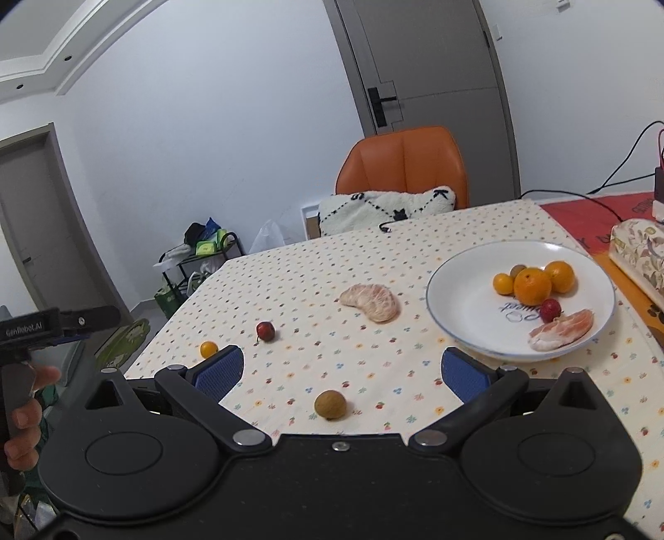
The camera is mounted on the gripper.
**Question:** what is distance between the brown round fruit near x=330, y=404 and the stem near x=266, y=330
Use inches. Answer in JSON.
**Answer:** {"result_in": 6.4}

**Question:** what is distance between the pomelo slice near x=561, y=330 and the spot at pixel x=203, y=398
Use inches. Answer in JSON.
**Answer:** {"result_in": 10.8}

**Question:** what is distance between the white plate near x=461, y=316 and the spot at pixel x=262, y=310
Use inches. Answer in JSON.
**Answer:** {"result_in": 11.5}

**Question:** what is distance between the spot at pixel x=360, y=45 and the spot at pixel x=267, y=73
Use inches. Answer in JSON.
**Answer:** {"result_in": 22.9}

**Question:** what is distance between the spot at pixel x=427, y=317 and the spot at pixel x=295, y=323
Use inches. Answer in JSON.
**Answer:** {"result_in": 6.9}

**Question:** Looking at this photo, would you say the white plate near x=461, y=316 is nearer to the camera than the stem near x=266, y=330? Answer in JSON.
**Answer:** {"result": true}

